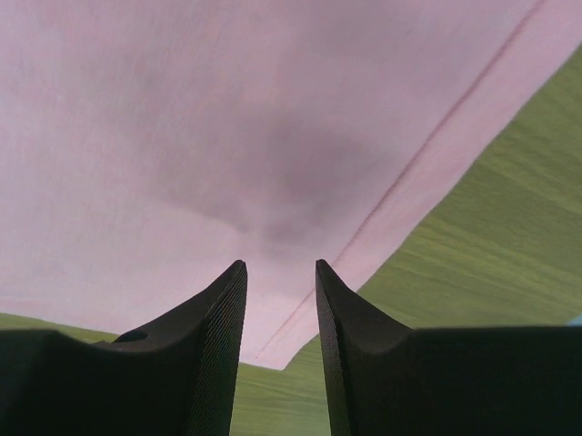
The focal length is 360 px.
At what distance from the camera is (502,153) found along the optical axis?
0.147 meters

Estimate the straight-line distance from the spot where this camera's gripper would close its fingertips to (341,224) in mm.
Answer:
38

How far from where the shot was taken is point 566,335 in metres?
0.034

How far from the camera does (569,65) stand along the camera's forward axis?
125 millimetres

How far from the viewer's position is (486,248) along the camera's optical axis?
0.608 feet

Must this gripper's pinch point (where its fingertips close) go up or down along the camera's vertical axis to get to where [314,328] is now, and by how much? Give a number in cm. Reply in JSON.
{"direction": "down", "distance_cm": 4.8}

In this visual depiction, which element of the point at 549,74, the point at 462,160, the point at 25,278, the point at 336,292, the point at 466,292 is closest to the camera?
the point at 336,292

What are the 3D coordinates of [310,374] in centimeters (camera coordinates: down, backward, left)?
(11.4, -26.6, -1.3)

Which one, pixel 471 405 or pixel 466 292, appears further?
pixel 466 292

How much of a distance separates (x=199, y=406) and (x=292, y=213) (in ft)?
0.326

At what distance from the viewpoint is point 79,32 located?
0.357 feet

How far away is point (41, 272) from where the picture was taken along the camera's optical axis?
0.580 feet

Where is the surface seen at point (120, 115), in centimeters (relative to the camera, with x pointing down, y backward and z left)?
(-3.7, -12.7, 6.1)

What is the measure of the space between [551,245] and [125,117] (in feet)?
0.689

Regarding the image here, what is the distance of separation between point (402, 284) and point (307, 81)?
0.416 ft

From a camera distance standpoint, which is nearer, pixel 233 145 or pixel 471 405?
pixel 471 405

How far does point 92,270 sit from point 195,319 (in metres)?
0.120

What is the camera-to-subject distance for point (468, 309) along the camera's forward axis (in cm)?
22.1

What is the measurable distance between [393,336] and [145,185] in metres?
0.116

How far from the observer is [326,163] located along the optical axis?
146mm

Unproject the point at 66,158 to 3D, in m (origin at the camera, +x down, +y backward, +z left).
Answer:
(-0.024, -0.137, 0.087)

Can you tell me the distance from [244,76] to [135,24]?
0.118 feet

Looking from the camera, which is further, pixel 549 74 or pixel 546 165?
pixel 546 165

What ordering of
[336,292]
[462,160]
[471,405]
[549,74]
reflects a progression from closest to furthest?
[471,405]
[336,292]
[549,74]
[462,160]

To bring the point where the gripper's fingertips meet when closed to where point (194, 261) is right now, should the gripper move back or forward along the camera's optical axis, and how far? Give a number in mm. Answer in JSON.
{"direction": "forward", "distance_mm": 29}

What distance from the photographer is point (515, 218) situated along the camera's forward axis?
17.2 cm

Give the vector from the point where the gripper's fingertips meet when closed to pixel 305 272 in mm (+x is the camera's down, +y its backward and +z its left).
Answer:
(8, -39, -12)
